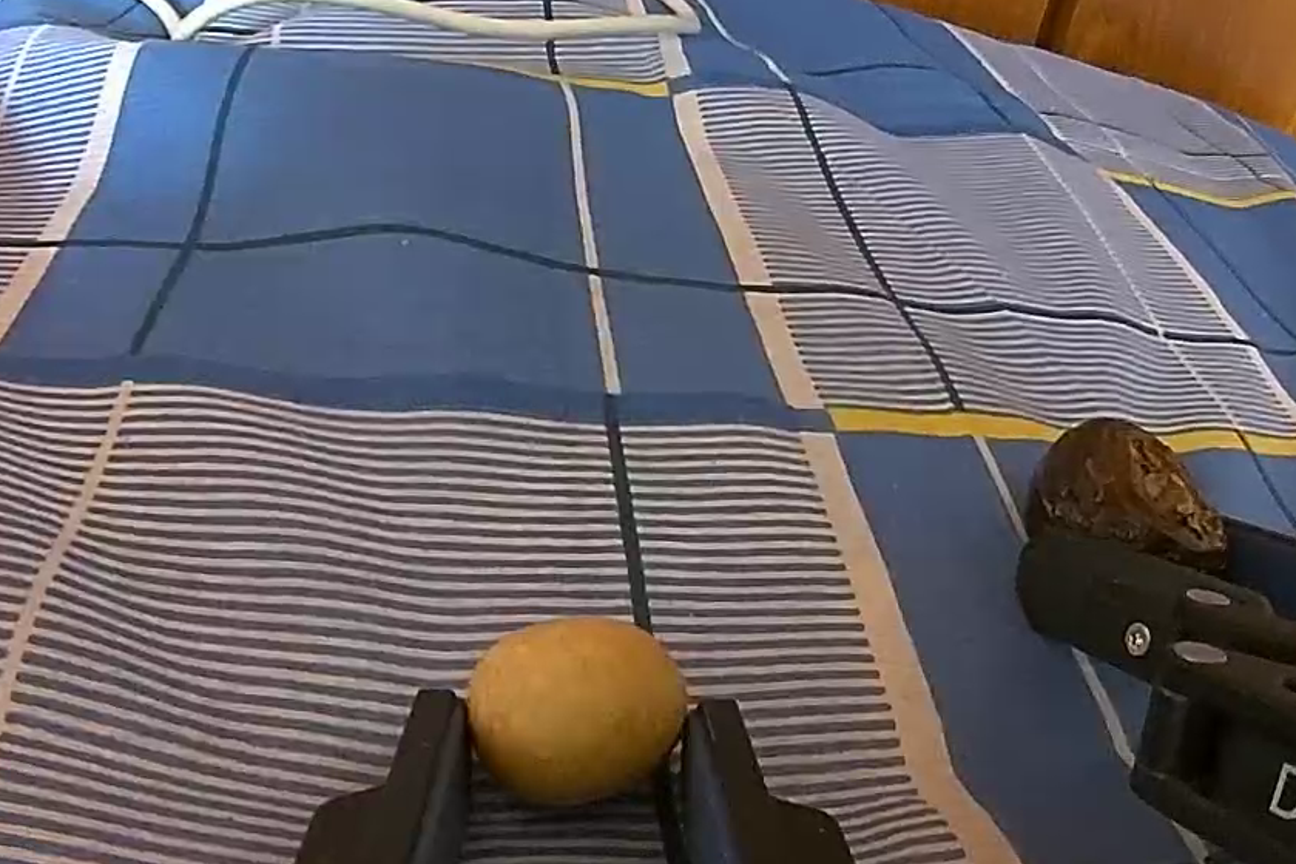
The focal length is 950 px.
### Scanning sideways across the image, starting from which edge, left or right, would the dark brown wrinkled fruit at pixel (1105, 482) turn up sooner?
right

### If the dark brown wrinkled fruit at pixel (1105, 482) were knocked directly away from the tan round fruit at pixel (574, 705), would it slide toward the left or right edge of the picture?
right

